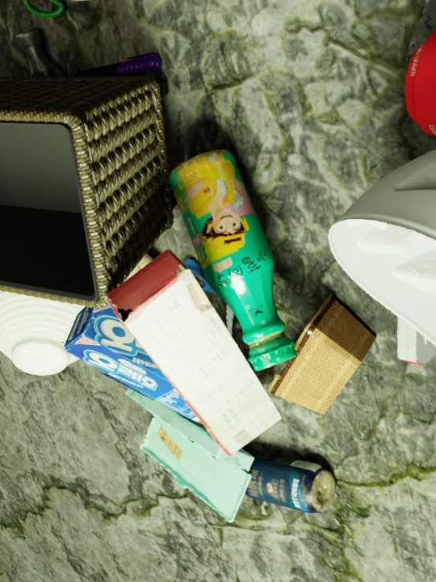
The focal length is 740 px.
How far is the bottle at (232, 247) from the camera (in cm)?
71.3
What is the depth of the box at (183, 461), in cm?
91.6
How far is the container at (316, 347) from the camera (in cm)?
74.0
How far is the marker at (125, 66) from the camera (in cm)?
77.9
